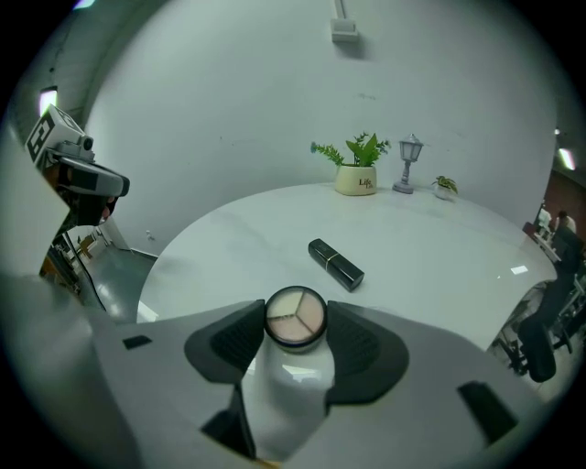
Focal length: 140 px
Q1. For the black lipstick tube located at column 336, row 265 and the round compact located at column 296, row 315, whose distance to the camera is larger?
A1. black lipstick tube

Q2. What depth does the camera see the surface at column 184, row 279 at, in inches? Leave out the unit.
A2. 6

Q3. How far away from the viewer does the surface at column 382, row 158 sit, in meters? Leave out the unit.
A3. 0.44

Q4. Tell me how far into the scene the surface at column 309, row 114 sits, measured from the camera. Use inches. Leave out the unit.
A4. 16

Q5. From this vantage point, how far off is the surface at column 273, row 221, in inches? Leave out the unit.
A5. 11

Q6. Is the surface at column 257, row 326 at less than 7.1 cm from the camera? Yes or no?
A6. no

